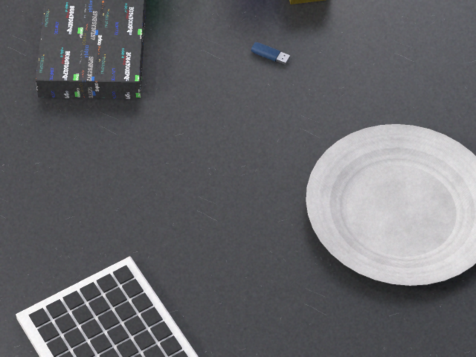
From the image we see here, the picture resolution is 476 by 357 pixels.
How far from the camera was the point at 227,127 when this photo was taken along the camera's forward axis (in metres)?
1.50

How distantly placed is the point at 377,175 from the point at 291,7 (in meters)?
0.26

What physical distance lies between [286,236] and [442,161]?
19.3cm

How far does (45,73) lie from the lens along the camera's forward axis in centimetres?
150.4

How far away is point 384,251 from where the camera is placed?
1410mm

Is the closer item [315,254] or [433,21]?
[315,254]

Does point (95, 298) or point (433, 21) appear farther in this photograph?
point (433, 21)

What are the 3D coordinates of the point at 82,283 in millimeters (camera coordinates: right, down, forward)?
(-156, 106, 1370)

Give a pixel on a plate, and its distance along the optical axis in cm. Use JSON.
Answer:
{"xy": [396, 204], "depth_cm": 144.5}

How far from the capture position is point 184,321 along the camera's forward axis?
1.36 m

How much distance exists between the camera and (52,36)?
1.54m

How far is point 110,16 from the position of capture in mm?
1554

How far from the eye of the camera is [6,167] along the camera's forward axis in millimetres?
1468

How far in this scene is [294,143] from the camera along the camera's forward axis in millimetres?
1493

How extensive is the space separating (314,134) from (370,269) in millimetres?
191

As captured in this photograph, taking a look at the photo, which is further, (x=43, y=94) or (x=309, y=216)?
(x=43, y=94)

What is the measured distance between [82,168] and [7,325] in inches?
7.99

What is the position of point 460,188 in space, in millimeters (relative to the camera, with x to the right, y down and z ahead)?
(237, 11, 1453)
